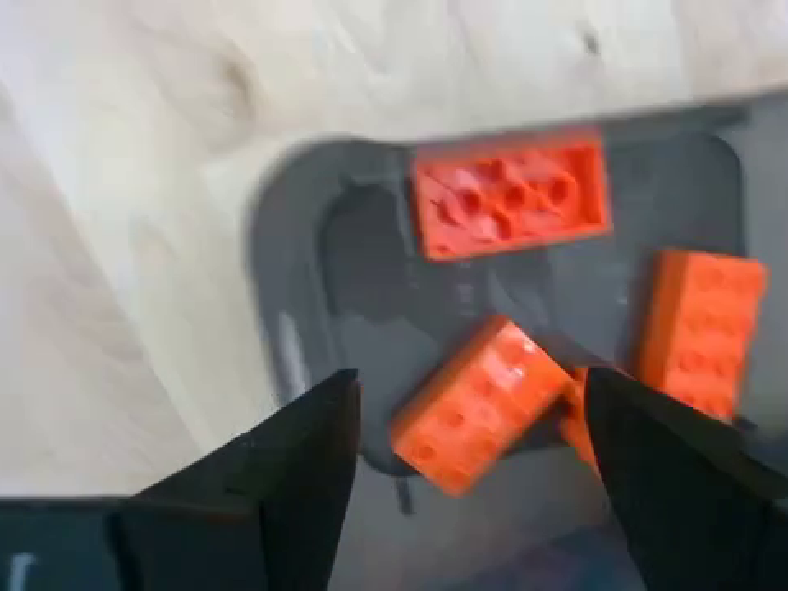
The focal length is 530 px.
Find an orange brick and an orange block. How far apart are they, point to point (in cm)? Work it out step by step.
Orange brick: pixel (710, 286), depth ≈ 19.2 cm
Orange block: pixel (488, 394), depth ≈ 19.0 cm
Difference across the image ≈ 9.0 cm
Depth difference = 19.2 − 19.0 = 0.2 cm
Distance = √(difference across the image² + depth difference²) = √(9.0² + 0.2²) = 9.0 cm
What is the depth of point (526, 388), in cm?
19.2
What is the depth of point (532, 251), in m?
0.207
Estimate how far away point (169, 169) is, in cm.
18.7
